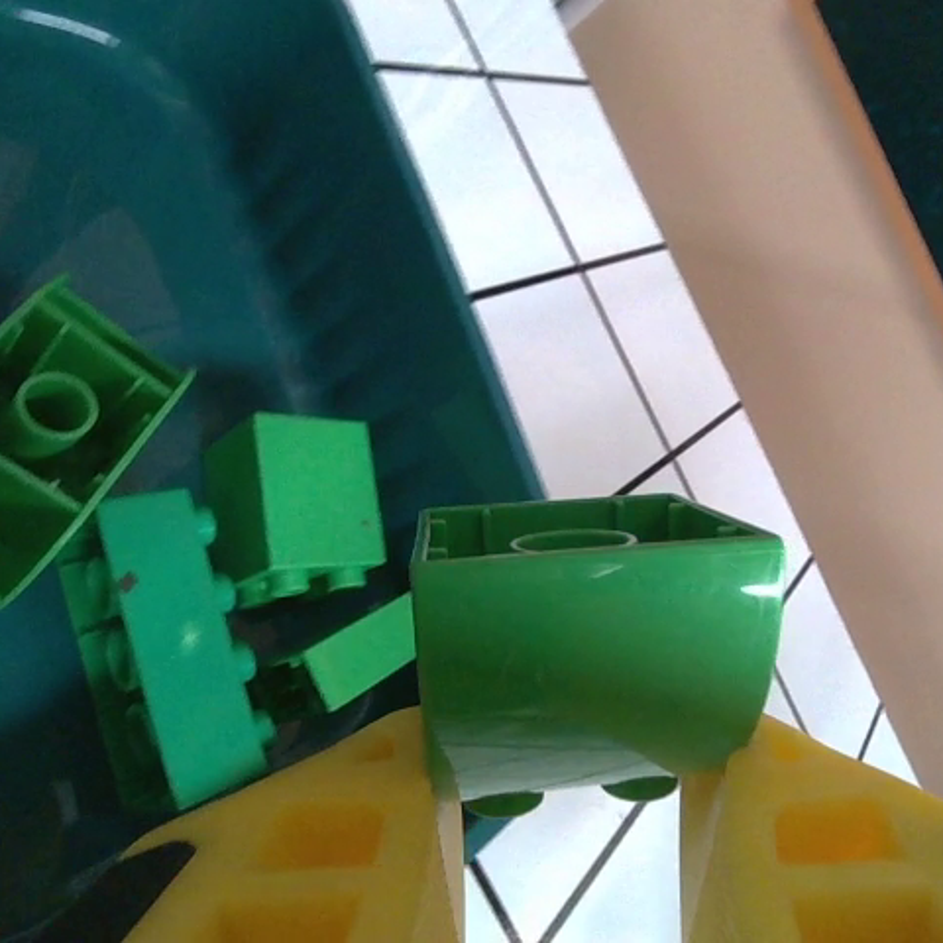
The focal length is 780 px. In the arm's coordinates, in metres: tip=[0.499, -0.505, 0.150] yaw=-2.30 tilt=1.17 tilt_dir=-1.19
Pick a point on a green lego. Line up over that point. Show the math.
Green lego: pixel (596, 659)
Spot straight below the gripper: (563, 759)
Gap right in the image: about -0.020 m (measured in the arm's xy plane; from this camera angle, the point appears right of the landing spot)
Gap up in the image: about 0.004 m
Image right, in the arm's axes = (cos(yaw), sin(yaw)) = (cos(-2.30), sin(-2.30)) = (-0.666, -0.746)
Image up, in the arm's axes = (-sin(yaw), cos(yaw)) = (0.746, -0.666)
Move = gap right * image right + gap up * image up = -0.020 * (-0.666, -0.746) + 0.004 * (0.746, -0.666) = (0.016, 0.012) m
Goal = tip + move = (0.499, -0.505) + (0.016, 0.012) = (0.515, -0.493) m
Distance to move = sqrt(0.016^2 + 0.012^2) = 0.02000 m
Lined up to begin with (within 0.02 m)? 0.02000 >= 0.02, so no
